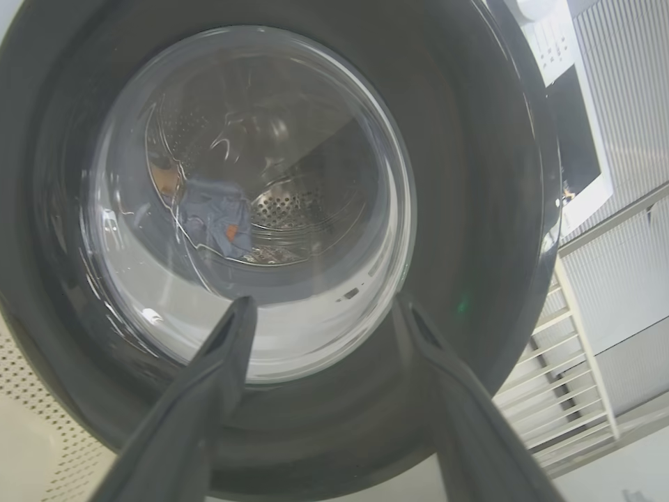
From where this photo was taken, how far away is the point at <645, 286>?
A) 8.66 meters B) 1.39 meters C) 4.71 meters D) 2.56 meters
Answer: B) 1.39 meters
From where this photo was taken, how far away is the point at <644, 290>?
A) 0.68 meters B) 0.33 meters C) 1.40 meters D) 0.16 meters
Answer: C) 1.40 meters
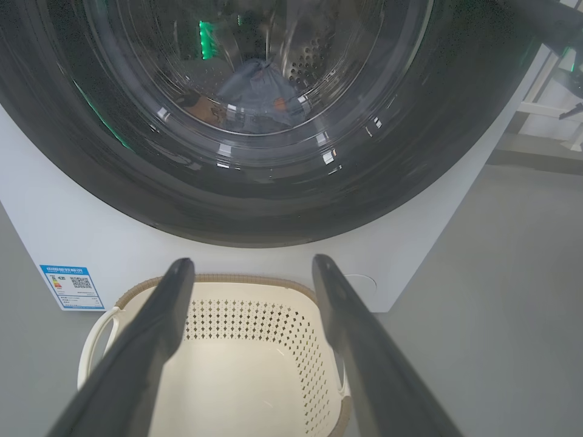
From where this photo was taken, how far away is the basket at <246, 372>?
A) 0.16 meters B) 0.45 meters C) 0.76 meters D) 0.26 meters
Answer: B) 0.45 meters
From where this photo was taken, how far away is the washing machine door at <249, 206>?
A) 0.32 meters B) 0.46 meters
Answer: A) 0.32 meters
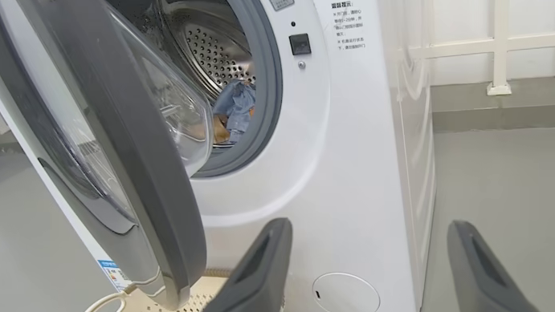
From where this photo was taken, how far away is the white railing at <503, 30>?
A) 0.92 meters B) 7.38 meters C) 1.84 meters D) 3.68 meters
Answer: A) 0.92 meters
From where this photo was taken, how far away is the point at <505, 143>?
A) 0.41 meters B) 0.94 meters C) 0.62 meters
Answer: B) 0.94 meters
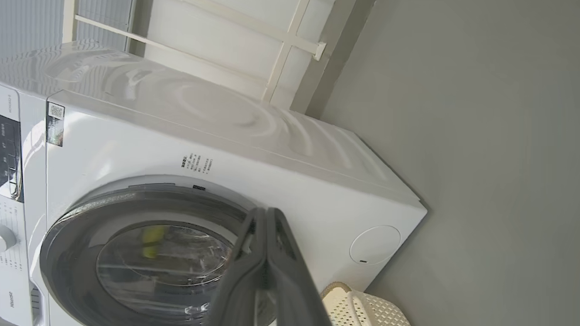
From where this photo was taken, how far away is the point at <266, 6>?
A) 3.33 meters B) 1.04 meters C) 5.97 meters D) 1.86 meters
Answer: B) 1.04 meters
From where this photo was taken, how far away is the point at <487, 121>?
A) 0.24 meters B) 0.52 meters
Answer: B) 0.52 meters
